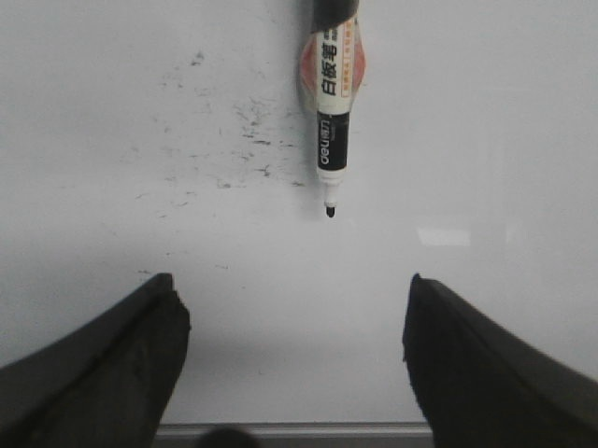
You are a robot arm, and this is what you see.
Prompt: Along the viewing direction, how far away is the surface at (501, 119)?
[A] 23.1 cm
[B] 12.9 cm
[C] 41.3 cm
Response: A

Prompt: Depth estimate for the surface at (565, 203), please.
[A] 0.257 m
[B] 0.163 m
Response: A

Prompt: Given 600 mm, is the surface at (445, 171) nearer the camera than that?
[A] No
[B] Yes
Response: B

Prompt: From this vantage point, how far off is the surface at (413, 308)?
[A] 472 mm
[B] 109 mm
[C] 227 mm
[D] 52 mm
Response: B

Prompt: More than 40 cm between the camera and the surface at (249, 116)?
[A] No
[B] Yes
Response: A

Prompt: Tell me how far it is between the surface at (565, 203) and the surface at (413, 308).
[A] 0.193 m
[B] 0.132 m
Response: A

